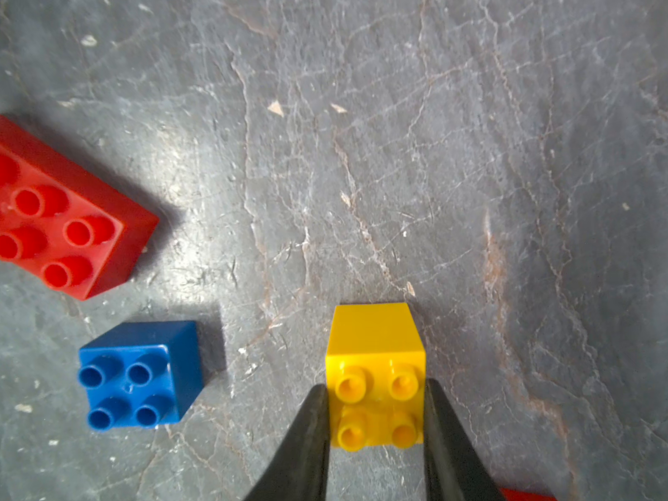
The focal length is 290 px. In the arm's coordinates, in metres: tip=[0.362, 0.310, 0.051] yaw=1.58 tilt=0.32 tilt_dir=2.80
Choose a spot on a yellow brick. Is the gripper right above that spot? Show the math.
Yellow brick: at (374, 359)
Where the gripper would land: (374, 408)
Error right in the image: about -0.001 m
Error up in the image: about 0.018 m
Image right, in the arm's axes = (cos(yaw), sin(yaw)) = (cos(1.58), sin(1.58)) = (-0.009, 1.000)
Image up, in the arm's axes = (-sin(yaw), cos(yaw)) = (-1.000, -0.009)
Move = error right * image right + error up * image up = -0.001 * (-0.009, 1.000) + 0.018 * (-1.000, -0.009) = (-0.018, -0.001) m
Goal = tip + move = (0.362, 0.310) + (-0.018, -0.001) = (0.344, 0.309) m
Length of the move = sqrt((-0.018)^2 + (-0.001)^2) = 0.018 m
Lined up (within 0.02 m)? 0.018 < 0.02, so yes
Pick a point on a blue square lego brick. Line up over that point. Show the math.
Blue square lego brick: at (140, 371)
Where the gripper would land: (374, 408)
Error right in the image: about -0.085 m
Error up in the image: about 0.004 m
Image right, in the arm's axes = (cos(yaw), sin(yaw)) = (cos(1.58), sin(1.58)) = (-0.009, 1.000)
Image up, in the arm's axes = (-sin(yaw), cos(yaw)) = (-1.000, -0.009)
Move = error right * image right + error up * image up = -0.085 * (-0.009, 1.000) + 0.004 * (-1.000, -0.009) = (-0.003, -0.085) m
Goal = tip + move = (0.362, 0.310) + (-0.003, -0.085) = (0.359, 0.225) m
Length of the move = sqrt((-0.003)^2 + (-0.085)^2) = 0.085 m
Lined up to begin with (within 0.02 m)? 0.085 >= 0.02, so no
